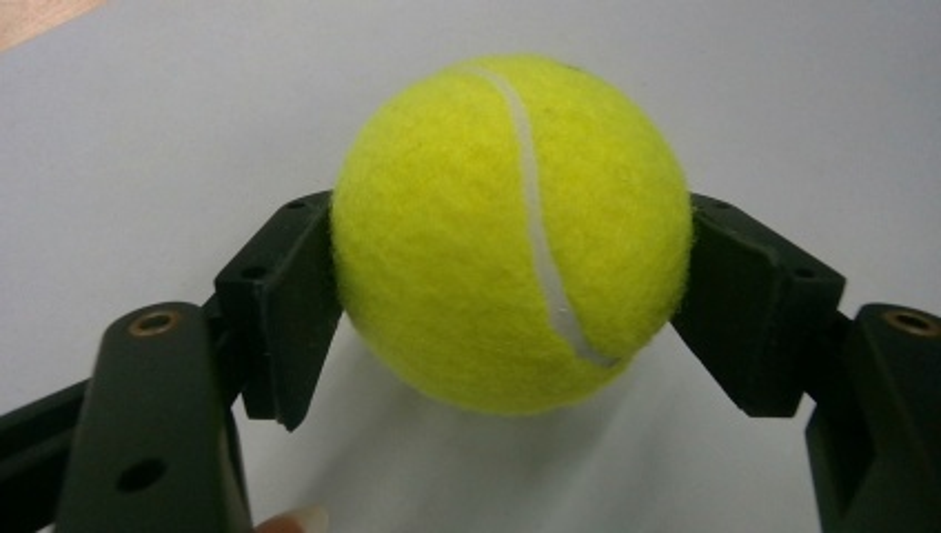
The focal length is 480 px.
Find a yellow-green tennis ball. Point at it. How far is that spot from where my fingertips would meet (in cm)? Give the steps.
Where the fingertips would meet: at (491, 245), depth ≈ 10.8 cm
Yellow-green tennis ball: at (513, 223), depth ≈ 5.8 cm
Forward = object depth − fingertip depth = 5.8 − 10.8 = -5.0 cm
Right of the fingertips ≈ 0.0 cm
Down from the fingertips ≈ -0.1 cm
Straight-line distance = √(forward² + right² + down²) = √((-5.0)² + 0.0² + (-0.1)²) = 5.0 cm
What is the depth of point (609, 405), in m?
0.126
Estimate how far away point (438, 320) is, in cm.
6.3
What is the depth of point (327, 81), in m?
0.167
